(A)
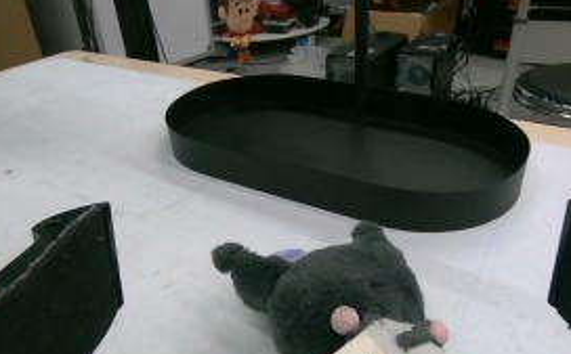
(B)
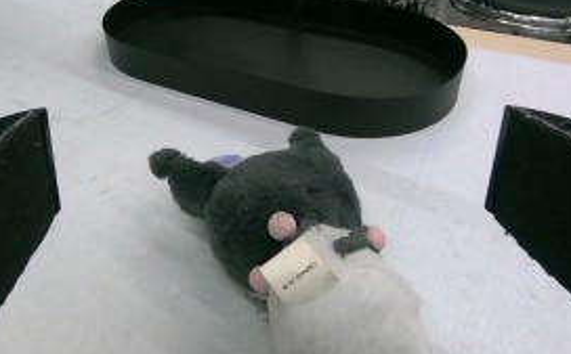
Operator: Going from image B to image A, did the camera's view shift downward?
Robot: No.
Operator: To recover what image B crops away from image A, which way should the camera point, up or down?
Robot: Up.
